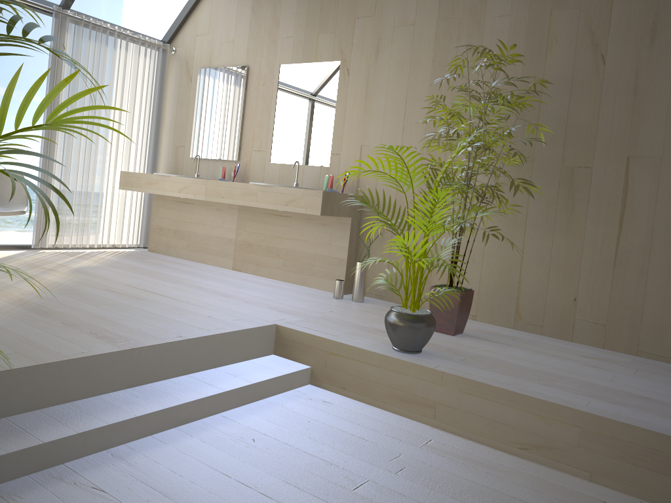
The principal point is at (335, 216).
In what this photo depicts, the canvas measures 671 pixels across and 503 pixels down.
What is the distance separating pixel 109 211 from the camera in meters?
5.54

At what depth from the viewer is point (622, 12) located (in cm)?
350

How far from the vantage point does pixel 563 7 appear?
370 centimetres

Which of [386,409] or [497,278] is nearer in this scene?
[386,409]

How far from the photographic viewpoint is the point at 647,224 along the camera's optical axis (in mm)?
3383

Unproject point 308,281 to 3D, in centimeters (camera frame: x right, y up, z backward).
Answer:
(-21, -52, -464)

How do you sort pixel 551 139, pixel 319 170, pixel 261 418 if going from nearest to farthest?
pixel 261 418 < pixel 551 139 < pixel 319 170

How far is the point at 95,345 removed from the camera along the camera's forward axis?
247 cm

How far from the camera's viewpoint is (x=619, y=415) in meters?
2.28

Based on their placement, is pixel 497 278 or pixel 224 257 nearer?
pixel 497 278

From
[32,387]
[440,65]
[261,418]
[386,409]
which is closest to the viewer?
[32,387]

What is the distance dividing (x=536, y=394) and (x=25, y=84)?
14.7 m

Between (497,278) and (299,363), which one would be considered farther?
(497,278)

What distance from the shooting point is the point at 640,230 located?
3.40 m

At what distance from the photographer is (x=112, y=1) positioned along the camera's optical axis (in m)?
14.9

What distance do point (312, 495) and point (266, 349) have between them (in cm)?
129

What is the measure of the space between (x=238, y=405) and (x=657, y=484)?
5.61 ft

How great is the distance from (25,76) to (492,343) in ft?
46.3

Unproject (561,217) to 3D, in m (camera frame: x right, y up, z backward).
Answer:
(1.43, -0.01, -3.66)

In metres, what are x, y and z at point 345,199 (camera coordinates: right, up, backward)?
(0.07, 0.13, -4.33)

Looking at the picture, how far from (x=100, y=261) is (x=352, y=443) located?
10.6ft

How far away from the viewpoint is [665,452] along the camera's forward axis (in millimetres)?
2119

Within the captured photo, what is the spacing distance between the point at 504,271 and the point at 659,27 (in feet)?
5.65
